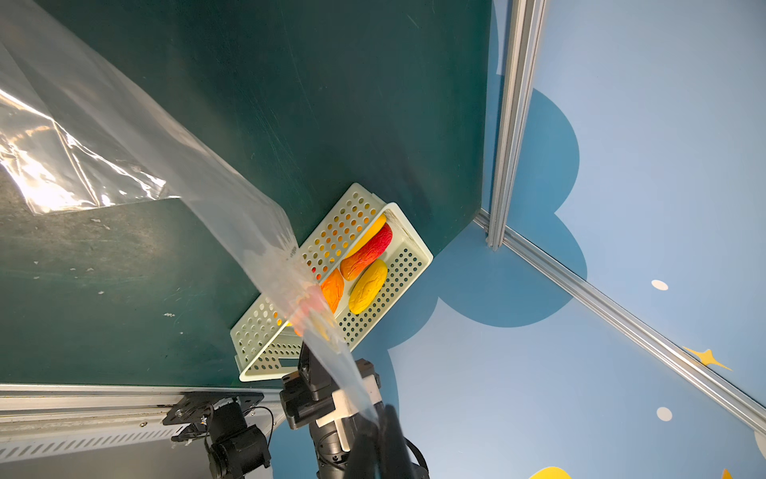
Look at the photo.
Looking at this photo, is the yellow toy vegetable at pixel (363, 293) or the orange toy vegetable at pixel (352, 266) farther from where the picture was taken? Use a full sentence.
Of the yellow toy vegetable at pixel (363, 293) and the orange toy vegetable at pixel (352, 266), the one sitting further away is the yellow toy vegetable.

